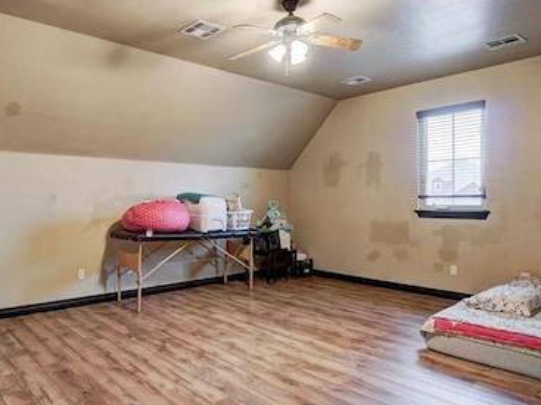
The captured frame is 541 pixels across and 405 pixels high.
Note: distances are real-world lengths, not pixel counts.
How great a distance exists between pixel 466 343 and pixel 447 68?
3240 millimetres

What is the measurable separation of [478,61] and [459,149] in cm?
107

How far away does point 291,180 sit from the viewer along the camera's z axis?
24.8ft

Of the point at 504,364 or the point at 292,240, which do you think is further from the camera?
the point at 292,240

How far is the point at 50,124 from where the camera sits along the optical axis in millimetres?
4296

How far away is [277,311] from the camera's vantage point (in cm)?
482

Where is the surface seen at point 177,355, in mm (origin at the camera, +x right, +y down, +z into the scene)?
(-779, 1261, 3350)

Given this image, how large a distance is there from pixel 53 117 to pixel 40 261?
165 cm

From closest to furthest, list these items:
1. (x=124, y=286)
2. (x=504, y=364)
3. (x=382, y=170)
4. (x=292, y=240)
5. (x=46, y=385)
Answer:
1. (x=46, y=385)
2. (x=504, y=364)
3. (x=124, y=286)
4. (x=382, y=170)
5. (x=292, y=240)

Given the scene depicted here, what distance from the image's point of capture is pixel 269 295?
5.60 meters

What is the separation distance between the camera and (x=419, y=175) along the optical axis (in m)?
5.83

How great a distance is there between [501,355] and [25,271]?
460 centimetres

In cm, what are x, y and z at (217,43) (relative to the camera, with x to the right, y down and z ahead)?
(-54, -156, 404)

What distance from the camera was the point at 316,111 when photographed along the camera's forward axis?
6558 millimetres

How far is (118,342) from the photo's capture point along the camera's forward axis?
3582 millimetres

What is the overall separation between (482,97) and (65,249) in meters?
5.29

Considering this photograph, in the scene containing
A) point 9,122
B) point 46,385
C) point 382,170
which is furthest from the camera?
point 382,170

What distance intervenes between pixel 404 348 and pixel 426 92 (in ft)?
11.4

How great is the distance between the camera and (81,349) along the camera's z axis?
337cm

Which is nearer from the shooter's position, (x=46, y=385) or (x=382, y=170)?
(x=46, y=385)

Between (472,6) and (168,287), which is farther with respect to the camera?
(168,287)

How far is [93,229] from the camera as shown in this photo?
4954mm

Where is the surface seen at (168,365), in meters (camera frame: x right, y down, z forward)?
(-0.80, 1.26, 3.13)
